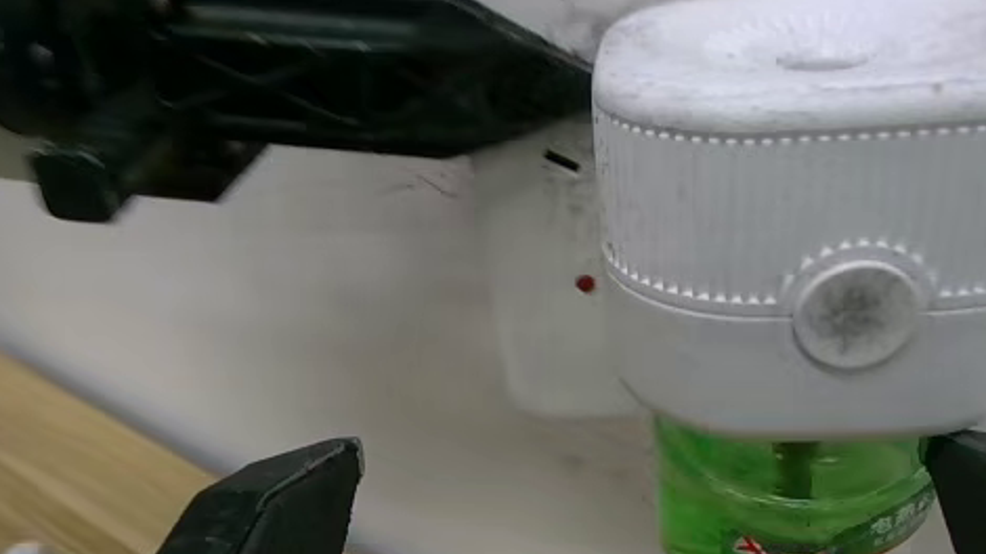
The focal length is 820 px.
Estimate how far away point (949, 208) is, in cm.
8.1
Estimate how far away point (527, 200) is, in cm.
14.8
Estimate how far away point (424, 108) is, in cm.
13.0
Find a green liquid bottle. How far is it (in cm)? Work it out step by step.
Position in the image: (787, 531)
Opposite edges: (662, 517), (909, 537)
Size in the image = √((909 - 662)² + (537 - 517)²) = 248 px
Real size ≈ 3.5 cm
Depth = focal length × real size / size in the image = 820 × 3.5 / 248 = 11.6 cm
